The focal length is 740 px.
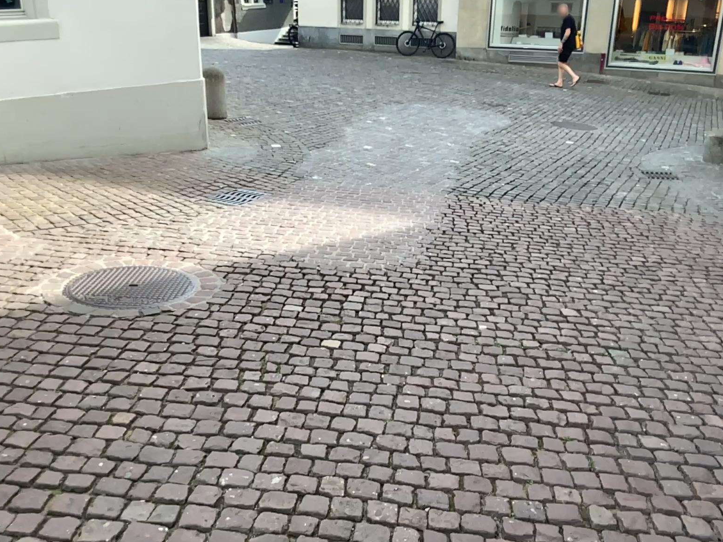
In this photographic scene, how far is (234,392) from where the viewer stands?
10.2ft

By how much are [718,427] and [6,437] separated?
2.76 metres

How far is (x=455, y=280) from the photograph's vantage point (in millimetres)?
4767

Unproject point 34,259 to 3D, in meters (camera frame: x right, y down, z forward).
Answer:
(-2.07, -0.08, 4.65)

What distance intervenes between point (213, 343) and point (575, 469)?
1.76 meters

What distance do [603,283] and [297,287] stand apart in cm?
200

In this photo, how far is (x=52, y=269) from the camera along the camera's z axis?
14.7ft

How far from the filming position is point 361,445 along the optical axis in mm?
2753

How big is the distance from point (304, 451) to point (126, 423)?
698 mm

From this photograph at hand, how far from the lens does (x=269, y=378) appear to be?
3247mm

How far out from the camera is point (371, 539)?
7.33 feet

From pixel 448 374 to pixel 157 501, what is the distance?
1500 mm

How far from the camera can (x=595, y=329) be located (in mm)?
4084

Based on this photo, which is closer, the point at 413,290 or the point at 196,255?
the point at 413,290

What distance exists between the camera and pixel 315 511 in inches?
92.5

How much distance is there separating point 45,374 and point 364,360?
1.40 m

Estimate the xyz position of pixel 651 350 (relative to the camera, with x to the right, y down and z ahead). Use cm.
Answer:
(148, 40, 384)

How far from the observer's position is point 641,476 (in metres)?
2.65

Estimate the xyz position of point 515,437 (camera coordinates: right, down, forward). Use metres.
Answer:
(0.59, 0.64, 2.87)
